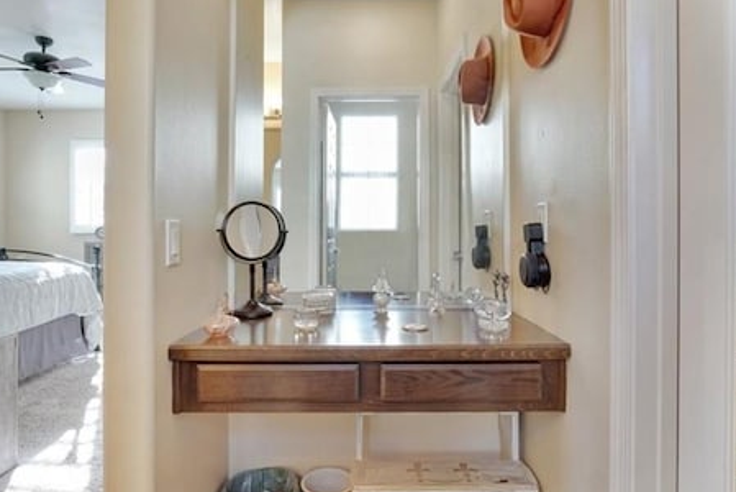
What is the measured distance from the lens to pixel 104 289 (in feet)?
4.28

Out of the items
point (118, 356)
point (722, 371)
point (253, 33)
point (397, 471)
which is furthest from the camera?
point (253, 33)

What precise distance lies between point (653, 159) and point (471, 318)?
2.96ft

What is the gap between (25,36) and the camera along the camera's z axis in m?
4.50

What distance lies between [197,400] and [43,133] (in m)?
6.80

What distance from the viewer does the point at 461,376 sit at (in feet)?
4.48

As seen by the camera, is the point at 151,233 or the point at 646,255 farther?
the point at 151,233

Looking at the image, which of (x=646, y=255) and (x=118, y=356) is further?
(x=118, y=356)

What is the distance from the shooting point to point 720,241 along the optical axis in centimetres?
106

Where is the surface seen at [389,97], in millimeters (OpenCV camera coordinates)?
(83, -575, 2102)

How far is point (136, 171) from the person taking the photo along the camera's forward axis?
1288 millimetres

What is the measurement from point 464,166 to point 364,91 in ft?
1.61

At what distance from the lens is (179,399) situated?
1.36 m

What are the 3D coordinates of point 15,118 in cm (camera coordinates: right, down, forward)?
(-448, -160, 680)

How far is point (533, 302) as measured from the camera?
5.52ft

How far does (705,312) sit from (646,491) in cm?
39

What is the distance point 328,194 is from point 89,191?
571 centimetres

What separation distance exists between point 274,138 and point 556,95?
111cm

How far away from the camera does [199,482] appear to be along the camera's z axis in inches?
63.2

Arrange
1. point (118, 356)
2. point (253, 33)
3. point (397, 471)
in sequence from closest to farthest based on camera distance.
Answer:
point (118, 356) < point (397, 471) < point (253, 33)

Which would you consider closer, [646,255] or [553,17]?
[646,255]

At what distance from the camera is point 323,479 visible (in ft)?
6.14

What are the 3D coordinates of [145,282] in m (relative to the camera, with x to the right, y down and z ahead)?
(-0.54, 0.09, 1.28)
